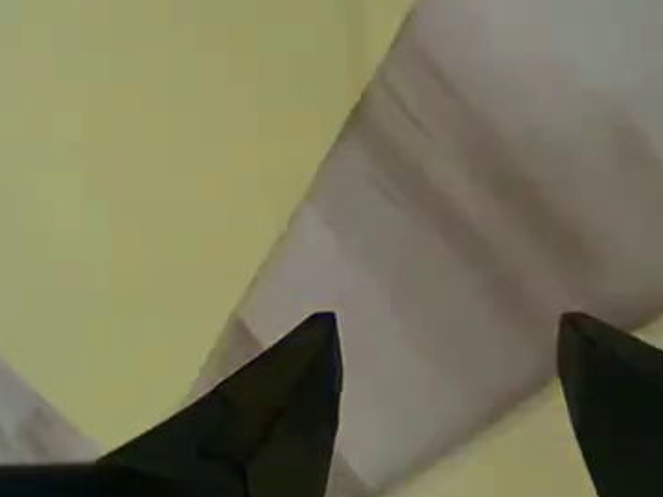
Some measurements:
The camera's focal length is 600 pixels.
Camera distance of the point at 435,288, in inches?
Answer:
7.0 in
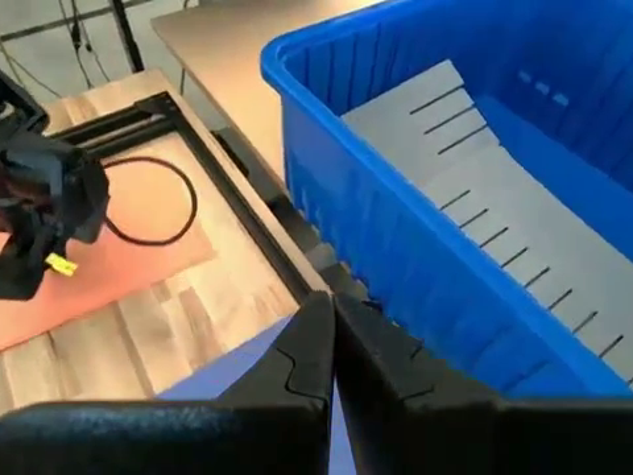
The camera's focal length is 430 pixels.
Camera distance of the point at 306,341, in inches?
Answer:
3.0 in
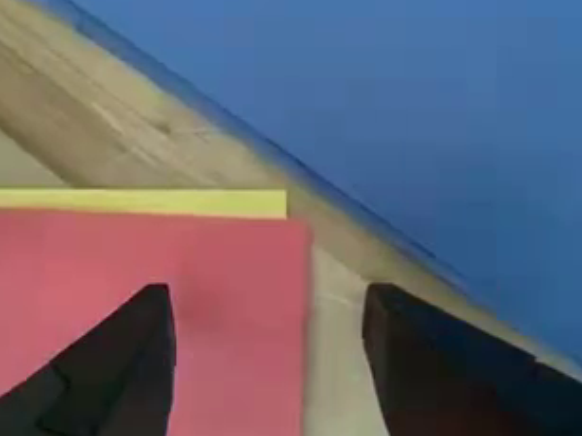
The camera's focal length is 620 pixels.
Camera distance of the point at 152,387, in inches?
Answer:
3.2 in
